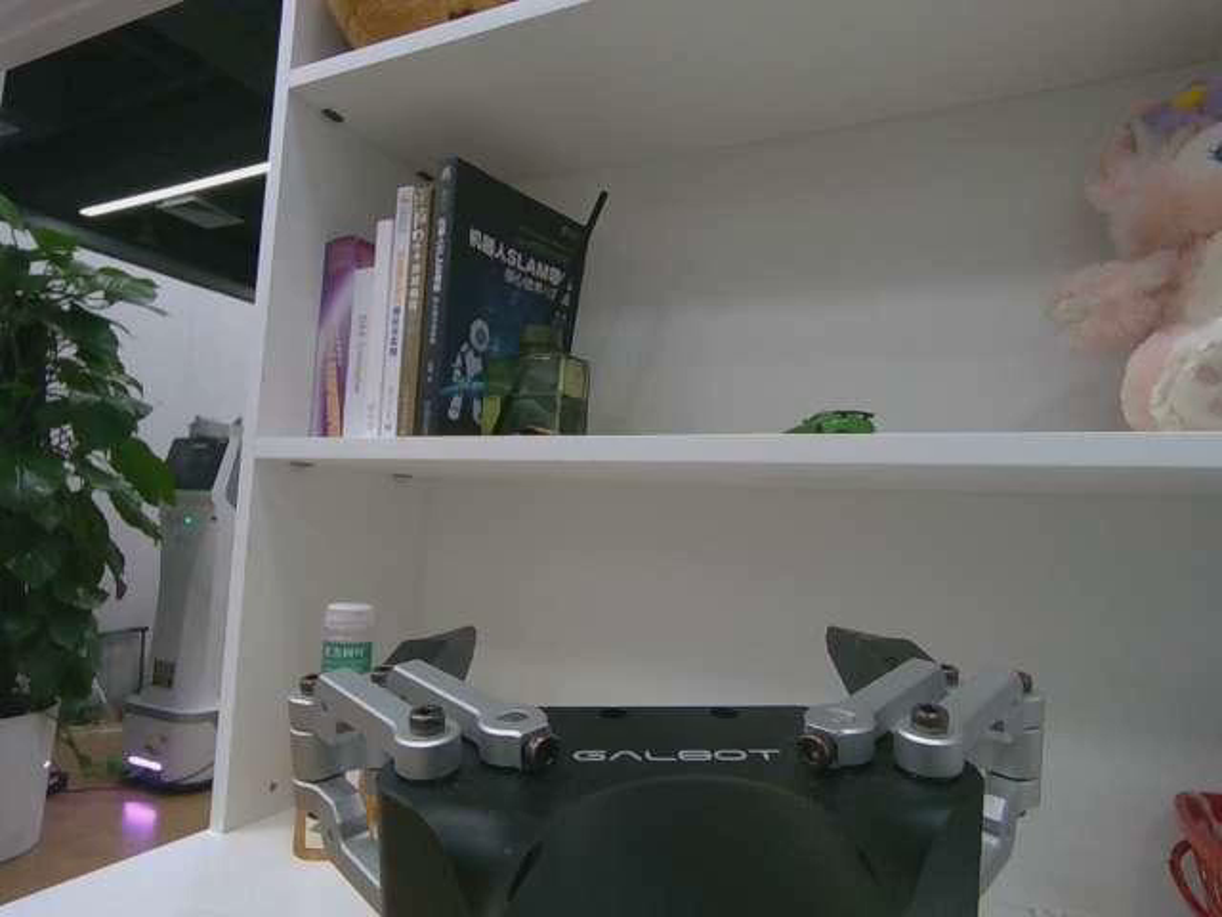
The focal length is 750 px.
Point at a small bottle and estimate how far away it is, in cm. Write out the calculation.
Pixel: (350, 619)
Opposite edges: (322, 636), (370, 638)
Span in the image = sqrt((370 - 322)^2 + (638 - 636)^2) = 48 px
Actual span: about 3.9 cm
Distance from the camera = focal length * actual span / span in the image = 750 * 3.9 / 48 = 60.9 cm
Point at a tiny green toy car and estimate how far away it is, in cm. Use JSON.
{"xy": [829, 421], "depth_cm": 50.1}
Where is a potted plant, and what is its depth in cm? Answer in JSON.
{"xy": [73, 409], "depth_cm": 209.9}
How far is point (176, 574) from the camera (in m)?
2.738
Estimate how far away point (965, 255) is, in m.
0.644
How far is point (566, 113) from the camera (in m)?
0.710
